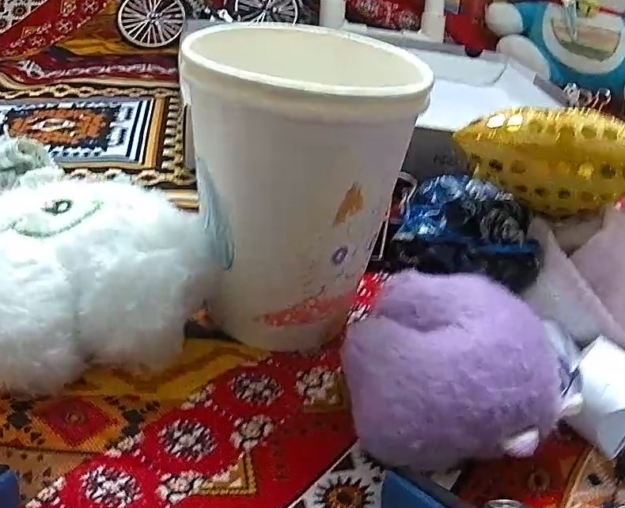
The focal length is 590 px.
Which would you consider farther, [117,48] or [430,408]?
[117,48]

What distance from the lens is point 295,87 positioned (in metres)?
0.14

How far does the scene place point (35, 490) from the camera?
0.14 meters

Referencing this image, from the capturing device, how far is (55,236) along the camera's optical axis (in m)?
0.17

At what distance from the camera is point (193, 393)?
0.18 m

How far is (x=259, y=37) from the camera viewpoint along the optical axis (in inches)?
7.72

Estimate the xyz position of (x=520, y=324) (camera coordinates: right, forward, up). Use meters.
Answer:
(0.067, 0.180, -0.020)

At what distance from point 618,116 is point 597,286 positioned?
44.7cm

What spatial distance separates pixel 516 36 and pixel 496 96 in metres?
0.13

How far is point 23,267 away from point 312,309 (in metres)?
0.09

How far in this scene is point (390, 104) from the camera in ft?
0.49

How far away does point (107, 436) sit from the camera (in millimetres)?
157

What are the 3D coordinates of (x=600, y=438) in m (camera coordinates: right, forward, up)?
(0.098, 0.173, -0.057)

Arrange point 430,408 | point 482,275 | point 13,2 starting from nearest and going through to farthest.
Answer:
1. point 430,408
2. point 482,275
3. point 13,2

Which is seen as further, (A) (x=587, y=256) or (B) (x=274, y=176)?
(A) (x=587, y=256)

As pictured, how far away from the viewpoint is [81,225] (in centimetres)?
17.4

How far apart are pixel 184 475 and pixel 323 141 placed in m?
0.10
